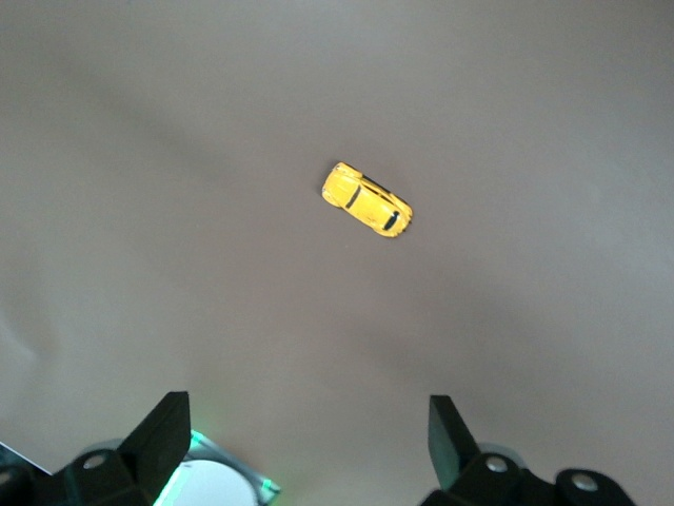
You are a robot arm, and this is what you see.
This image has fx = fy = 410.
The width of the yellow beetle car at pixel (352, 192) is 4.5 centimetres.
